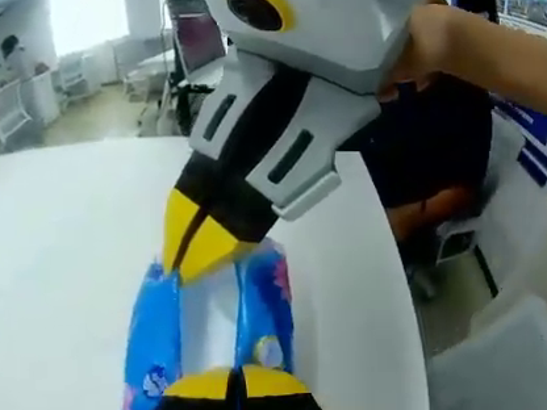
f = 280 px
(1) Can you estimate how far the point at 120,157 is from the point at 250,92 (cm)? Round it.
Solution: 54 cm.
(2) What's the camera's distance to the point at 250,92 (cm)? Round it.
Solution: 13 cm.
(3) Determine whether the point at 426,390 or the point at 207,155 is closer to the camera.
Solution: The point at 207,155.
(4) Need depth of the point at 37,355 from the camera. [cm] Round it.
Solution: 20 cm.
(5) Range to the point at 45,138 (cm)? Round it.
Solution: 240 cm.
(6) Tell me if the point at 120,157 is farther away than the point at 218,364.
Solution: Yes.
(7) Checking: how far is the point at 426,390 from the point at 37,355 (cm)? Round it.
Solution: 46 cm.
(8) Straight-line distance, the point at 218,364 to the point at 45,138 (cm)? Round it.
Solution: 360 cm.
